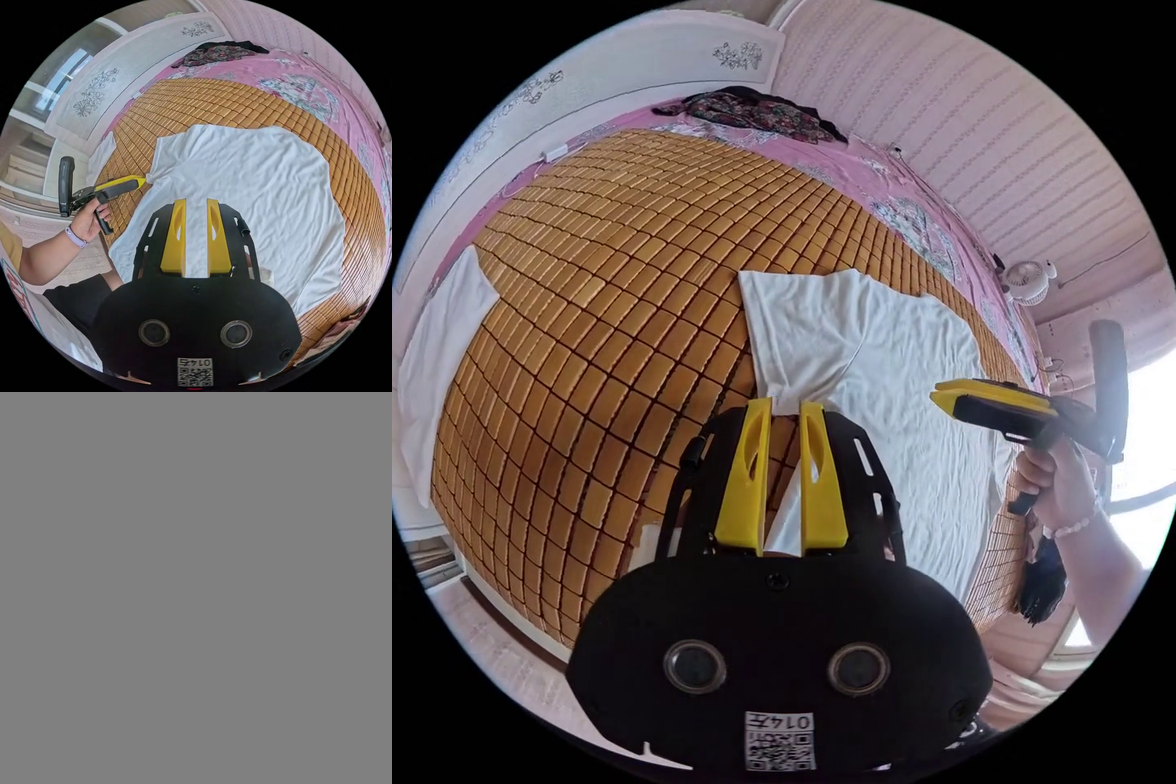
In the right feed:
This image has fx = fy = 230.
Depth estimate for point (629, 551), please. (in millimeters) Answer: approximately 145mm
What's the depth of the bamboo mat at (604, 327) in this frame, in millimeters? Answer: approximately 177mm
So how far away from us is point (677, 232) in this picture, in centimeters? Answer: approximately 22.6cm
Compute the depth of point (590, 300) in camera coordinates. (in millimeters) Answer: approximately 176mm
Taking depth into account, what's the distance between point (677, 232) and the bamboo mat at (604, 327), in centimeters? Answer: approximately 15.4cm
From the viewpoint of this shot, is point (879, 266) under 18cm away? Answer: no
